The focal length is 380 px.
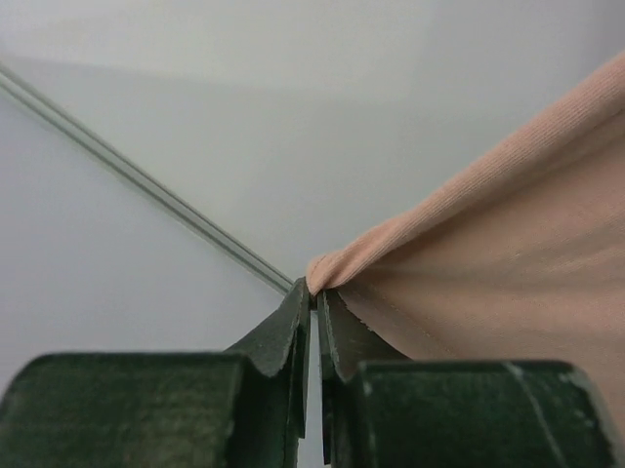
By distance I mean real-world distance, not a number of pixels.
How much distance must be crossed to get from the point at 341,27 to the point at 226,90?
0.21m

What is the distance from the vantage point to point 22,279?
0.65 metres

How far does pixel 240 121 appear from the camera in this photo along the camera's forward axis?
668 mm

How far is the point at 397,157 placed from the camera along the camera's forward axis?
73.9cm

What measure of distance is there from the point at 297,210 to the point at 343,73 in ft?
0.89

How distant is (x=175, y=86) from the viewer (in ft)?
2.05

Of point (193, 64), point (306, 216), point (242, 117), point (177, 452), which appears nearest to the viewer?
point (177, 452)

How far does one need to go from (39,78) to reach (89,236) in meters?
0.26

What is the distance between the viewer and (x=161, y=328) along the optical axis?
2.279 feet

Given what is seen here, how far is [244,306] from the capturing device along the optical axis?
0.73m

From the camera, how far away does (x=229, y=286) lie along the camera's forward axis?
0.73 metres

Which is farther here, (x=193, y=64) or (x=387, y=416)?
(x=193, y=64)

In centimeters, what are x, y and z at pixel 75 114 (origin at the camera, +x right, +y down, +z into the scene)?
(-40.4, -20.2, 63.0)

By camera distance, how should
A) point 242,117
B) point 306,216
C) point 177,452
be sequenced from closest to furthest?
point 177,452 → point 242,117 → point 306,216

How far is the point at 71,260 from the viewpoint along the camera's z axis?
658 mm

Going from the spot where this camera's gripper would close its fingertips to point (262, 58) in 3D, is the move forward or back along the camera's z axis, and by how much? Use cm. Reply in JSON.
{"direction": "forward", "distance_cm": 47.0}

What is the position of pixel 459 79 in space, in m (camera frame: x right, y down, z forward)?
(0.251, -0.278, 0.674)

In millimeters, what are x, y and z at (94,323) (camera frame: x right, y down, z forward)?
(-407, 159, 689)

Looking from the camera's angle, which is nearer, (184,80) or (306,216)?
(184,80)

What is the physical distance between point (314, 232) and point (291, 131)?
0.22 meters

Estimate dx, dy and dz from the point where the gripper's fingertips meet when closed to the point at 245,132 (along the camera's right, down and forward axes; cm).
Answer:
(-12.7, -20.3, 53.0)

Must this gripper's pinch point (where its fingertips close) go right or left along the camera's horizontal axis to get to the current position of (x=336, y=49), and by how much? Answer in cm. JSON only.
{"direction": "right", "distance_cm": 3.2}

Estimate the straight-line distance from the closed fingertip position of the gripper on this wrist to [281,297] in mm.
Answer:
702

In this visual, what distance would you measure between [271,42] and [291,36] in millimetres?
33

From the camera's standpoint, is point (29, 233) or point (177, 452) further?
point (29, 233)

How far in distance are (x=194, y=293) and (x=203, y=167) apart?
9.13 inches

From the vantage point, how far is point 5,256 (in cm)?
64.0
